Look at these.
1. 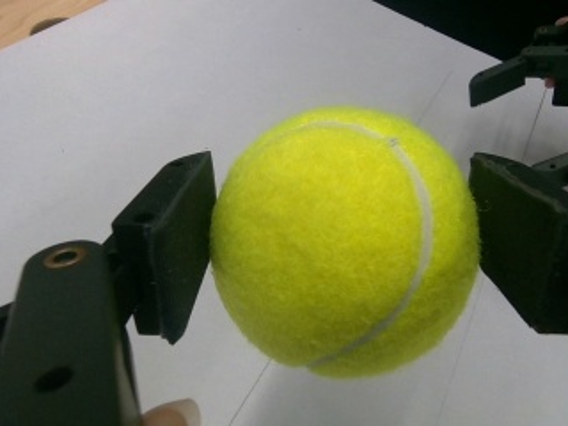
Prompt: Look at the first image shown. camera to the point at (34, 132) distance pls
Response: 270 mm

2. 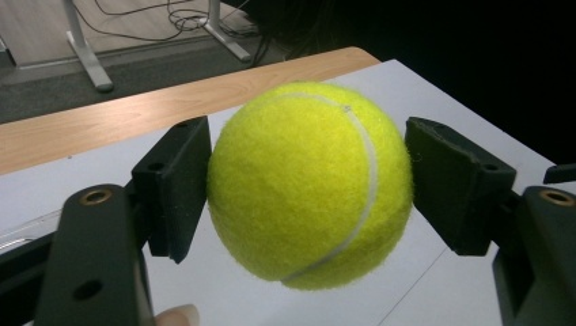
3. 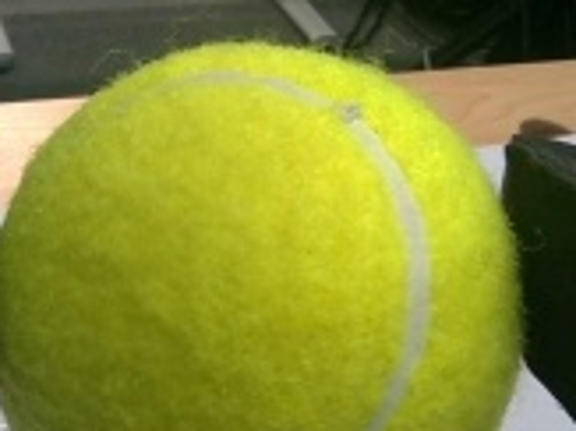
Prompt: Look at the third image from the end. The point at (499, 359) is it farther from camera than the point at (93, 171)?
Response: No

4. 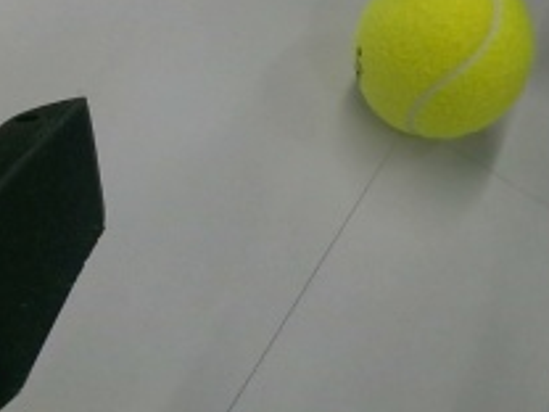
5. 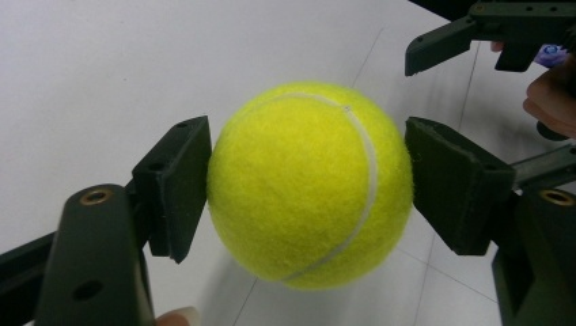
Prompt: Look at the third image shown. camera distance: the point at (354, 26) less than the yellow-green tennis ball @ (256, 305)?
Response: No

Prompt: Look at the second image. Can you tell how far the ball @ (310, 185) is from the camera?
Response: 66 mm

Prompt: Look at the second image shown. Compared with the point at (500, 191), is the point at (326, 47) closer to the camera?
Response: No

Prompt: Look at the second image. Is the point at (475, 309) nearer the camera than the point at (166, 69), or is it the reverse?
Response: The point at (475, 309)

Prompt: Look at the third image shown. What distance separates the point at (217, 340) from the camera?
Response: 66 mm

